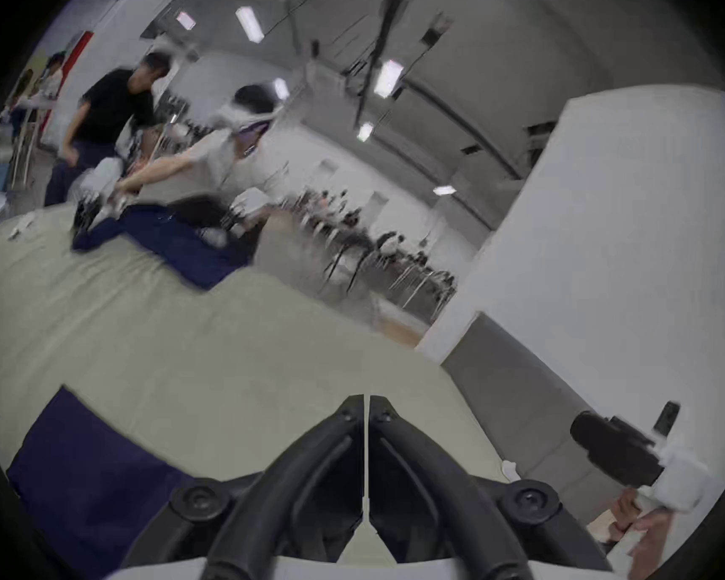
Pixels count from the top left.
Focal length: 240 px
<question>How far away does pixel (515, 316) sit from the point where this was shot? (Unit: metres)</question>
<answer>roughly 1.110 m</answer>
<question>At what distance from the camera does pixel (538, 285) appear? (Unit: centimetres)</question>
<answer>roughly 105.7 cm</answer>
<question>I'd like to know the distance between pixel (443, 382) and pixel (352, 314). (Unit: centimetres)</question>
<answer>roughly 173.5 cm</answer>
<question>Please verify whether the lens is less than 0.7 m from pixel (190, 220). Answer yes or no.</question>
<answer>no</answer>
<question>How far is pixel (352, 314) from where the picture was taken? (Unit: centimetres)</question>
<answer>roughly 273.2 cm</answer>
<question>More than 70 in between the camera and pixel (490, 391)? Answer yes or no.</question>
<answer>no</answer>
